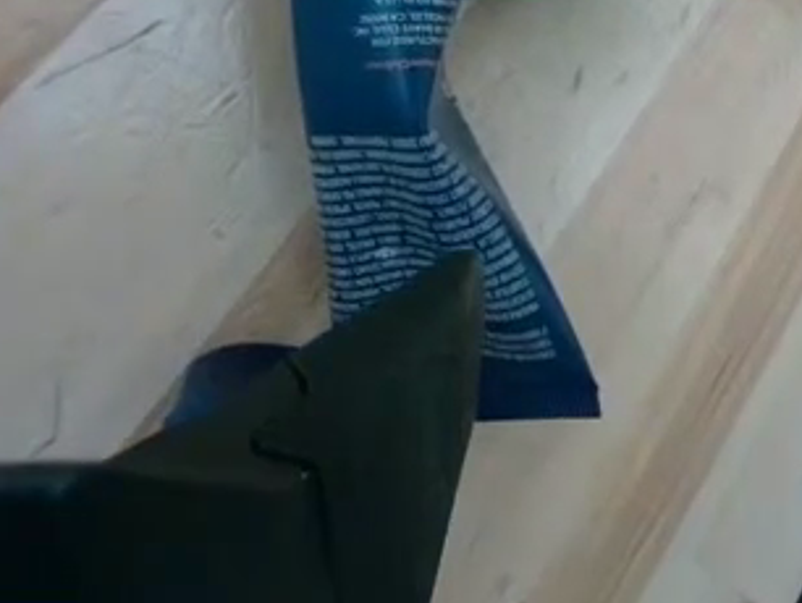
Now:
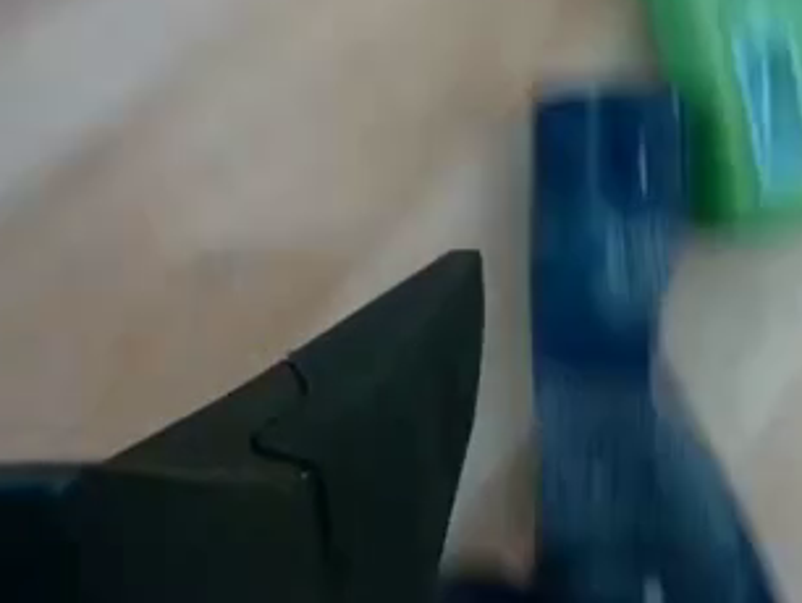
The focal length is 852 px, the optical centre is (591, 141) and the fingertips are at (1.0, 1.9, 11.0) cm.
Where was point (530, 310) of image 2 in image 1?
[298, 71]
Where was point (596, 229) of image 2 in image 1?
out of view
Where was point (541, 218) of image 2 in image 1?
out of view
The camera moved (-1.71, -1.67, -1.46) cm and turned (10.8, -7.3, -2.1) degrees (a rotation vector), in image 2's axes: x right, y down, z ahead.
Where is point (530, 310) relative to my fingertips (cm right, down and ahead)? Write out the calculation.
Same point in image 1: (298, 71)
Lens distortion: small
Without the rotation = (298, 71) rotated by (-10.8, 7.3, 2.1) degrees = (415, 223)
Disparity in x = 415 − 530 = -115 px
Pixels from centre = 415 − 591 = -176 px
Depth = (focal length × move right − pixels from centre × move ahead) ÷ disparity = (852 × (-1.71) − (-176) × (-1.46)) ÷ (-115) = (-1456.92 − 256.96) ÷ (-115) = -1713.88 ÷ (-115) = 14.9 cm
Right of the camera = (x − centre x) × depth ÷ focal length = (530 − 591) × 14.9 ÷ 852 = -1.1 cm
Down from the camera = (y − centre y) × depth ÷ focal length = (310 − 141) × 14.9 ÷ 852 = 3.0 cm
Offset = (right, down, depth) − fingertips = (-1.1, 3.0, 14.9) − (1.0, 1.9, 11.0) = (-2.1, 1.1, 3.9) cm
Would closing now pinch that exact spot? no
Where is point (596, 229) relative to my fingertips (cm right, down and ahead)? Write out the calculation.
Same point in image 1: out of view, so can't triangulate
Depth by eye ≈ 13.6 cm
Right of the camera = (x − centre x) × depth ÷ focal length = (596 − 591) × 13.6 ÷ 852 = 0.1 cm
Down from the camera = (y − centre y) × depth ÷ focal length = (229 − 141) × 13.6 ÷ 852 = 1.4 cm
Offset = (right, down, depth) − fingertips = (0.1, 1.4, 13.6) − (1.0, 1.9, 11.0) = (-0.9, -0.5, 2.6) cm
Would closing now pinch that exact spot? no
